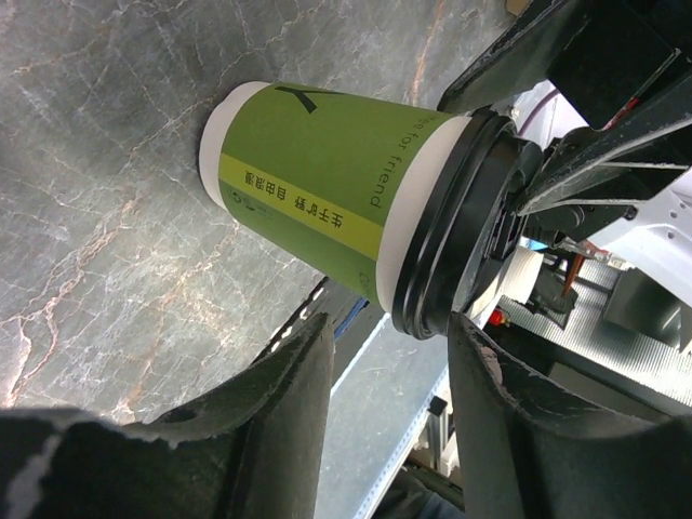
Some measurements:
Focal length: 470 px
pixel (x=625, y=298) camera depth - 377.6 centimetres
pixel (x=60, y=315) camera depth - 18.1 centimetres
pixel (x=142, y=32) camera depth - 16.2 centimetres
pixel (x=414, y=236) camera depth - 13.7 centimetres
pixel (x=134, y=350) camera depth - 21.5 centimetres
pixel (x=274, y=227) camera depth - 18.0 centimetres
